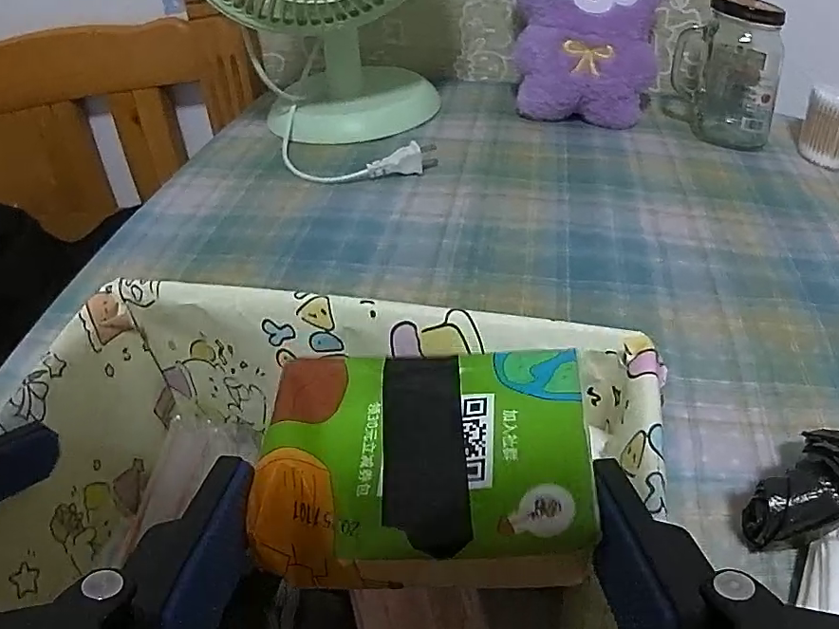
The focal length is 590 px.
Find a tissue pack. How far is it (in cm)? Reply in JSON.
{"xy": [424, 458], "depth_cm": 11.6}
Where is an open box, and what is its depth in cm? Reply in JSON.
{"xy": [647, 416], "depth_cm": 14.5}
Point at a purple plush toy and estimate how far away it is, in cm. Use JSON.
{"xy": [586, 22], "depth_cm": 46.0}
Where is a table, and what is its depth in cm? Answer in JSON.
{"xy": [657, 235], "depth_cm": 37.7}
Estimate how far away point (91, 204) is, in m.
0.813
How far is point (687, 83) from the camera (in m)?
0.527
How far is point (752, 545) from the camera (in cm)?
20.6
